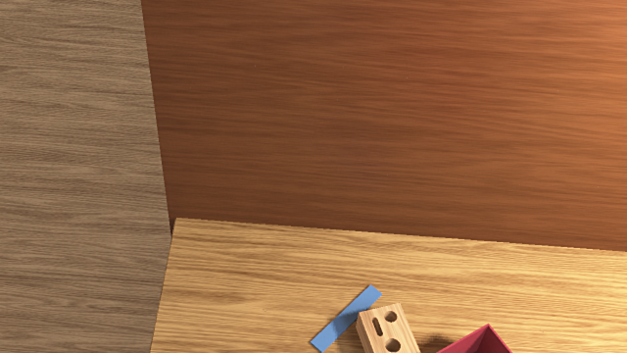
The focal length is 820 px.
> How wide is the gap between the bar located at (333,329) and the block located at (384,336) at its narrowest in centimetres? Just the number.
0.6
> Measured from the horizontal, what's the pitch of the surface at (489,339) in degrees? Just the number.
90
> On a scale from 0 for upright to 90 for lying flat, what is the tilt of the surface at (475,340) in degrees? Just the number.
0
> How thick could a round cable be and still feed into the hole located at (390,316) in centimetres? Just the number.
1.8
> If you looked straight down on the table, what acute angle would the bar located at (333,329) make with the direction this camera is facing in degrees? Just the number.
39
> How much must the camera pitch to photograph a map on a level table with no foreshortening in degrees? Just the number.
39
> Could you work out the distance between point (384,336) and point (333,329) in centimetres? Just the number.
7.9
